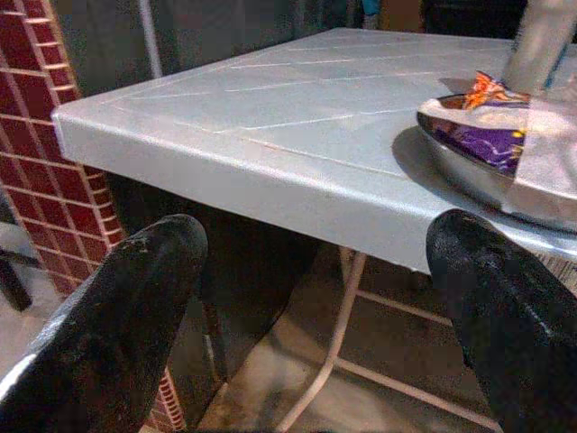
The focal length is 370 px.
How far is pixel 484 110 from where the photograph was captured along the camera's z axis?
0.261 m

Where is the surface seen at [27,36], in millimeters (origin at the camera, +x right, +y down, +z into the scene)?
(-238, -160, 328)

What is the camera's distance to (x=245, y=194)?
252 millimetres

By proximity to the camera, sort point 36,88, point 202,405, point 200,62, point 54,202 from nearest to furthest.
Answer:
point 36,88
point 54,202
point 200,62
point 202,405

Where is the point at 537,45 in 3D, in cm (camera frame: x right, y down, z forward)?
(19.7, -13.7, 29.4)

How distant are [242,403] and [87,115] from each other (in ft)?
2.428

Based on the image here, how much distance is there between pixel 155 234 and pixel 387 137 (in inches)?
10.15

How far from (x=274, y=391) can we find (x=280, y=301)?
0.794ft

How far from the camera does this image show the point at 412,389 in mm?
774

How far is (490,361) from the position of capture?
7.0cm

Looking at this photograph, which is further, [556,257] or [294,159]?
[294,159]

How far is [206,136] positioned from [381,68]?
1.177 feet

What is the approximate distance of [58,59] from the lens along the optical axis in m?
0.353

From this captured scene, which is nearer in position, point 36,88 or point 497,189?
point 497,189

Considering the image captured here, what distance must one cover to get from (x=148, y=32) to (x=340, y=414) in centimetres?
82.0

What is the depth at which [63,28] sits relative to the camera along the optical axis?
0.347 metres

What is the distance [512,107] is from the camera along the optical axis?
0.266m

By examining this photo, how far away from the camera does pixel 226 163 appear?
25.4 cm

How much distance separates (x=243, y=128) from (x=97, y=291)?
26.8cm

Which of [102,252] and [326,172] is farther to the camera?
[102,252]

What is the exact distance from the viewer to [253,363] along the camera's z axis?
923 mm

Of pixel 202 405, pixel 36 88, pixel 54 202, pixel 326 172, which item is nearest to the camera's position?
pixel 326 172

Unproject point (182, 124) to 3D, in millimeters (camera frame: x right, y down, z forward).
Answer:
(-95, -78, 318)
